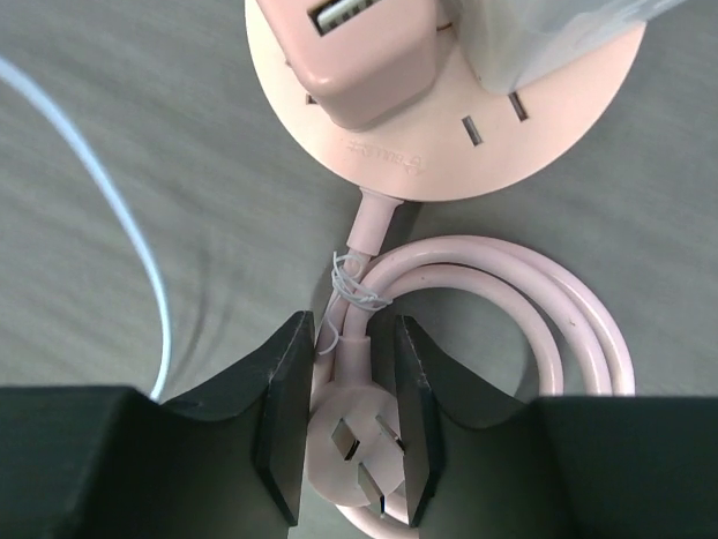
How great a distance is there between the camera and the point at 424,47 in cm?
7.6

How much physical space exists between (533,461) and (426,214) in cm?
11.7

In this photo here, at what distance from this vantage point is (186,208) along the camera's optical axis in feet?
0.522

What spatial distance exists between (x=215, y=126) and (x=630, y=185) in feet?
0.440

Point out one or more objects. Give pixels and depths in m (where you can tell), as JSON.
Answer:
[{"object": "white plug", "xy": [546, 22]}, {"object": "pink charger plug", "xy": [367, 46], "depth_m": 0.072}]

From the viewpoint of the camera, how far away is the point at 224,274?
0.161 m

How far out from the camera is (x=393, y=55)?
74 mm

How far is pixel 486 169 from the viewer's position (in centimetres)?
11.1

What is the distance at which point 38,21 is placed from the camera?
155mm

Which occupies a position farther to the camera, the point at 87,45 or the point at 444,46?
the point at 87,45

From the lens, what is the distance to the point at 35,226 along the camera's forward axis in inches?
6.68

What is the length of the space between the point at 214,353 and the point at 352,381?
66 mm

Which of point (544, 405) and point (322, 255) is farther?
point (322, 255)

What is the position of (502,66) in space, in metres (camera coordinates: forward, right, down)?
(0.092, 0.030, -0.042)

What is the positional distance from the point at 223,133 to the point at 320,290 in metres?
0.062

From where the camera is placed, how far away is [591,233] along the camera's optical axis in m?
0.140

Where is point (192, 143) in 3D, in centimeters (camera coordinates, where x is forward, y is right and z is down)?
(15.5, -5.7, -4.3)

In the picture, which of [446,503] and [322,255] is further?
[322,255]
